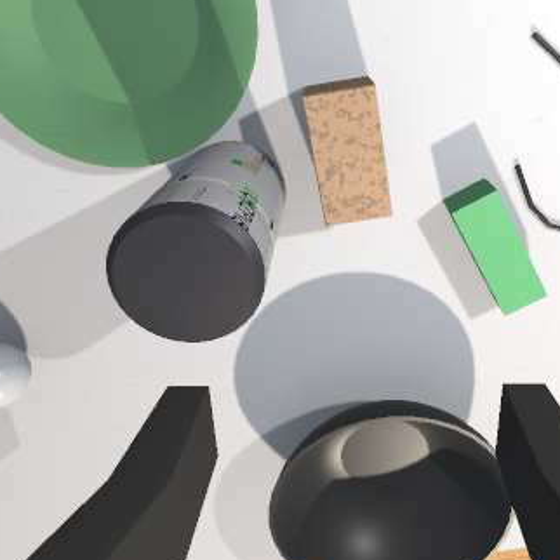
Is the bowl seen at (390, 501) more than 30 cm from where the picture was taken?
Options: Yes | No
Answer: Yes
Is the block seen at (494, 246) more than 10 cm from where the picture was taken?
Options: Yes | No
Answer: Yes
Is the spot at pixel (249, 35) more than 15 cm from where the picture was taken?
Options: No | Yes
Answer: Yes
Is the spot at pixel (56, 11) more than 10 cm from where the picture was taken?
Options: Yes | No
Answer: Yes
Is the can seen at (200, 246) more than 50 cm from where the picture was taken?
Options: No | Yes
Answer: No
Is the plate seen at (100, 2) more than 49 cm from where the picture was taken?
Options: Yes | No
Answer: No
